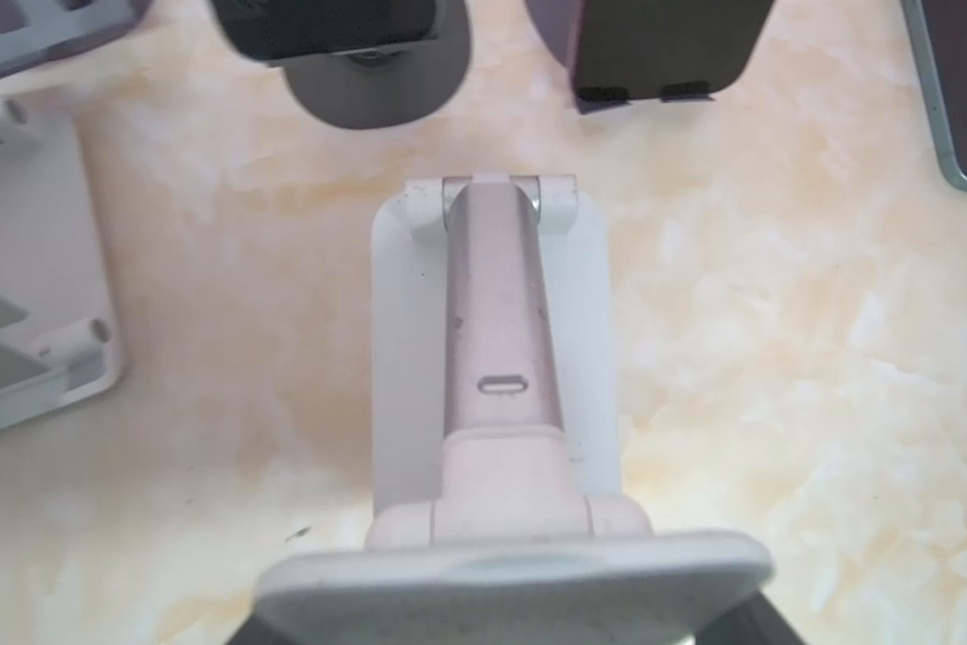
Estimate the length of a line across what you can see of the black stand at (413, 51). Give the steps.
Real span ≈ 7.7 cm
Endpoints: (317, 118), (467, 15)
Apparent span = sqrt((467 - 317)^2 + (118 - 15)^2) = 182 px
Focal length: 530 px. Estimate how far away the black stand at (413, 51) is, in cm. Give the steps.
Depth = focal length * real span / apparent span = 530 * 7.7 / 182 = 22.4 cm
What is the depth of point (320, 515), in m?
0.196
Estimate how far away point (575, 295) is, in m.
0.152
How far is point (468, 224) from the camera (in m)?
0.123
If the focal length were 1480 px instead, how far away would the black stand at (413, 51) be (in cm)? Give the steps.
Depth = focal length * real span / apparent span = 1480 * 7.7 / 182 = 62.6 cm
